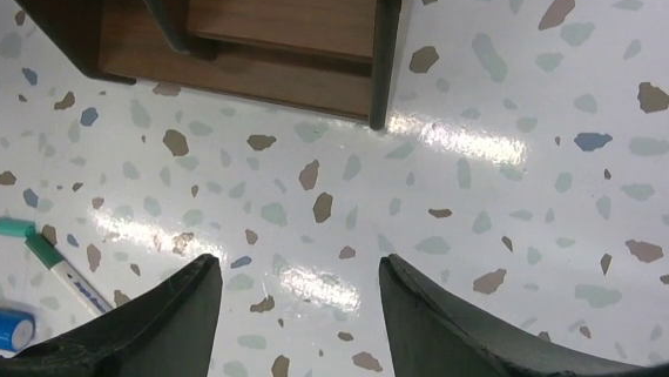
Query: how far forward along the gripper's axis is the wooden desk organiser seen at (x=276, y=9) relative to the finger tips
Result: 124 millimeters along the approach axis.
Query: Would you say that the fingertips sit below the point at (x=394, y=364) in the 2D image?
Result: No.
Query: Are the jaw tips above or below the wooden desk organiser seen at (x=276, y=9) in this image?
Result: In the image, the jaw tips are below the wooden desk organiser seen at (x=276, y=9).
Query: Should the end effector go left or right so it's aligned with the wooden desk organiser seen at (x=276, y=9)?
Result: Confirmed: left.
